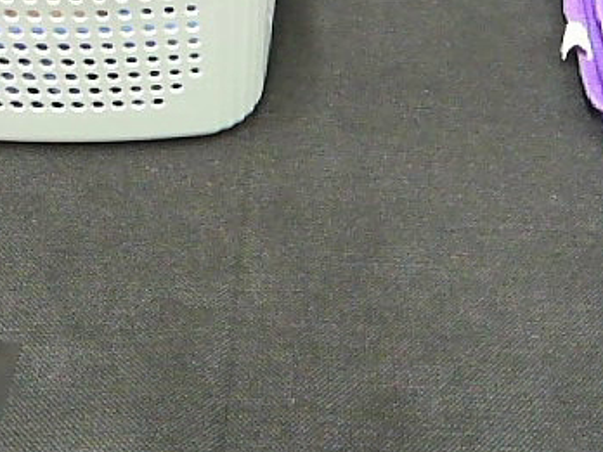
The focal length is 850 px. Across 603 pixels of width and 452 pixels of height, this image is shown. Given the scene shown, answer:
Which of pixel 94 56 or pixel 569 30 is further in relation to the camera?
pixel 569 30

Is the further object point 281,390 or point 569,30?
point 569,30

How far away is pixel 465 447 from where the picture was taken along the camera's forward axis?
1.166 ft

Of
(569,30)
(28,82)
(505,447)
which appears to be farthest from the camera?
(569,30)

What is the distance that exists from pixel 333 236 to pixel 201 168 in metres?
0.08

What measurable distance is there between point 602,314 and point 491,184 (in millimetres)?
86

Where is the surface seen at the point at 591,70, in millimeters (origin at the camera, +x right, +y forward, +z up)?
(160, 473, 86)

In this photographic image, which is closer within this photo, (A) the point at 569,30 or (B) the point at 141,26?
(B) the point at 141,26

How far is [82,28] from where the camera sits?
38.6 centimetres

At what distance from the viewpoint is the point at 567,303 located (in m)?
0.40

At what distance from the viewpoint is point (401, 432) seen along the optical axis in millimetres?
361

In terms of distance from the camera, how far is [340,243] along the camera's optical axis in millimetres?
420

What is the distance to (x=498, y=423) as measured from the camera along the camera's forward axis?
36.2 centimetres

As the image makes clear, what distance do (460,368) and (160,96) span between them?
19.5 centimetres

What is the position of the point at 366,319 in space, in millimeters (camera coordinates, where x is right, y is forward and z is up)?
(30, 394, -43)

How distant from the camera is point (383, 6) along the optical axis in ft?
1.72

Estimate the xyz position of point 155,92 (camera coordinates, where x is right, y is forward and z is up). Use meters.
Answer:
(-0.073, 0.425, 0.067)

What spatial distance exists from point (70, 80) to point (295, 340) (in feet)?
0.55

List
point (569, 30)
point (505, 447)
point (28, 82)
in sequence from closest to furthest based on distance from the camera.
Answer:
point (505, 447)
point (28, 82)
point (569, 30)

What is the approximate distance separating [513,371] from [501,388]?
0.01 metres

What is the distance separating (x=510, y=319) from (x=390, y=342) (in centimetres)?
5.6

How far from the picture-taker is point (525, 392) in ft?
1.21

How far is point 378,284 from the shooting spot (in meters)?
0.41
